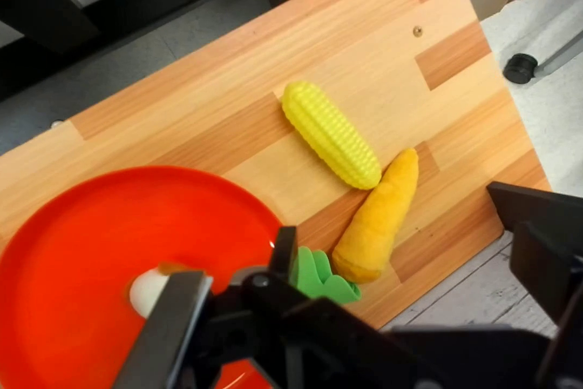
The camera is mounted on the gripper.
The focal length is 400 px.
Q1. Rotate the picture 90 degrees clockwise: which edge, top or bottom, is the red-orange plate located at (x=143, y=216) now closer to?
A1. top

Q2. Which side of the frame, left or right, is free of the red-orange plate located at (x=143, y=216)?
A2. right

